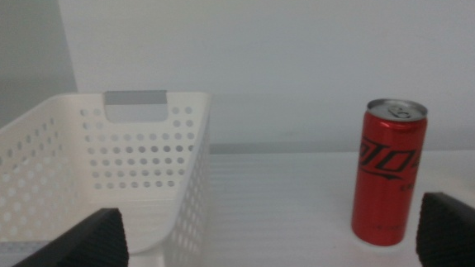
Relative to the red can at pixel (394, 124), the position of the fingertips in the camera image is lower.
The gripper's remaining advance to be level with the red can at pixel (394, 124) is 8.2 in.
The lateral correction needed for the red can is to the right.
